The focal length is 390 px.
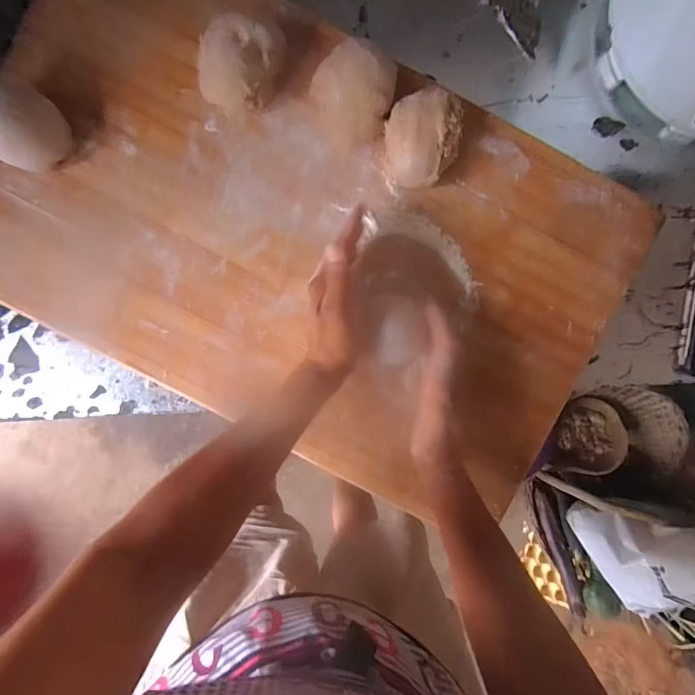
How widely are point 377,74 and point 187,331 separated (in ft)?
1.00

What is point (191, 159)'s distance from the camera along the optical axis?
0.39 meters

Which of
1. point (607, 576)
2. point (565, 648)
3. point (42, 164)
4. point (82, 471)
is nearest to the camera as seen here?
point (565, 648)

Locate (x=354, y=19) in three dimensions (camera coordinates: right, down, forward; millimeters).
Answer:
(8, -349, 414)

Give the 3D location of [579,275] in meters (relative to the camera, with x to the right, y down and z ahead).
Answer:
(0.241, -0.075, 0.404)

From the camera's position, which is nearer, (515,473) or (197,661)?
(197,661)

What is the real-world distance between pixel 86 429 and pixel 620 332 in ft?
4.62

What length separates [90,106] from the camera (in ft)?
1.27

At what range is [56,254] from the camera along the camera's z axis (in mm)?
408

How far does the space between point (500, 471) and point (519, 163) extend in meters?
0.32

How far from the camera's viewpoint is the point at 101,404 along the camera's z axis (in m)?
0.43

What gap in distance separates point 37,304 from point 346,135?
370mm

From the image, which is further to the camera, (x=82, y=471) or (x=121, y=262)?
(x=82, y=471)

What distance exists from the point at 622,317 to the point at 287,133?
0.42 metres

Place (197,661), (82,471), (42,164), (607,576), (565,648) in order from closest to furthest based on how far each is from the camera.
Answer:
(565,648) → (197,661) → (42,164) → (607,576) → (82,471)

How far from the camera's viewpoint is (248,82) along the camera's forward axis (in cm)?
36.6

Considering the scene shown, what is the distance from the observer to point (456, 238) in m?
0.40

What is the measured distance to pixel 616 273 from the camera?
1.334ft

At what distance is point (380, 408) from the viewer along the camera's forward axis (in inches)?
15.96

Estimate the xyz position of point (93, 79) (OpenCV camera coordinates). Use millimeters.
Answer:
(-253, -267, 388)

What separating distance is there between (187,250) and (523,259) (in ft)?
1.13

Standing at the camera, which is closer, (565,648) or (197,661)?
(565,648)

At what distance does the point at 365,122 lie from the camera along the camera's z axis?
37.2 cm
